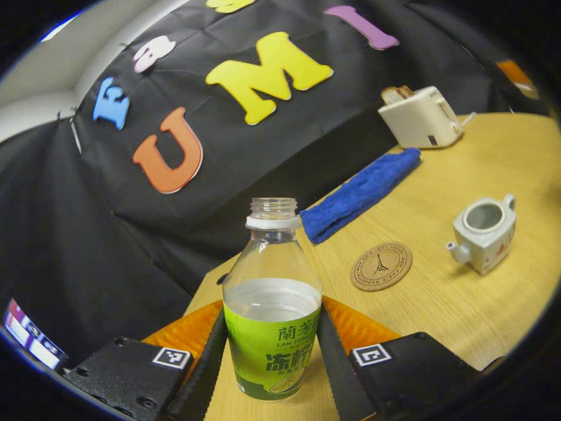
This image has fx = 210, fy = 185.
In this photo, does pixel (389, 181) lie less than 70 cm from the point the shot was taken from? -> yes
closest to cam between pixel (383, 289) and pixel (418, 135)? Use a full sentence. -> Comparing how far pixel (383, 289) and pixel (418, 135) are from the camera, the nearer is pixel (383, 289).
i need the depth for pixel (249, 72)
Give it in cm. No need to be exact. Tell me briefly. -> The z-distance from the camera to pixel (249, 72) is 49 cm.
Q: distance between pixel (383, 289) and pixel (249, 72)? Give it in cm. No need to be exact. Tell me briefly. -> The estimated distance from pixel (249, 72) to pixel (383, 289) is 69 cm.
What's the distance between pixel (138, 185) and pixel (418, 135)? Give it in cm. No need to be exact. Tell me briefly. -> The distance from pixel (138, 185) to pixel (418, 135) is 92 cm.
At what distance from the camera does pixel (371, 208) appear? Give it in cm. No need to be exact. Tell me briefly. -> The range from the camera to pixel (371, 208) is 40 cm.
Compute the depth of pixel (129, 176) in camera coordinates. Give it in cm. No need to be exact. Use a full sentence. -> Seen from the camera, pixel (129, 176) lies at a depth of 63 cm.
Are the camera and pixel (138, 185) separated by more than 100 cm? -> no
